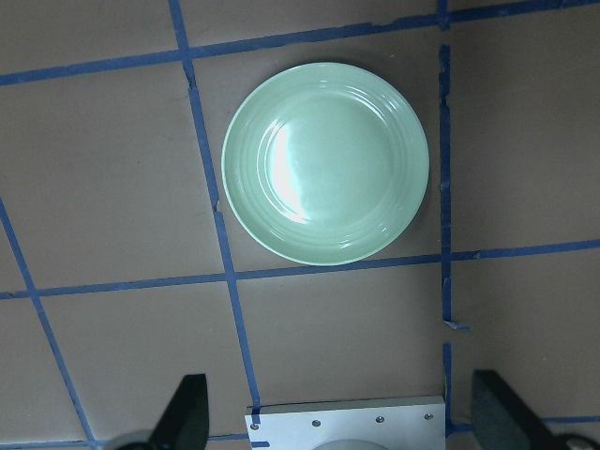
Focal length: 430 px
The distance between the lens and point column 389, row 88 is 40.0 cm.
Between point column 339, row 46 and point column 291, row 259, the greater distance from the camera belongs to point column 291, row 259.
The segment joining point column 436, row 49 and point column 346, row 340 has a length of 33.1 cm.
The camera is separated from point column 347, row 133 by 42.4 cm.
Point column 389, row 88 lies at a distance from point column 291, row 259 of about 19.9 cm.
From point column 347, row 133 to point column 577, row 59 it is 21.7 cm.
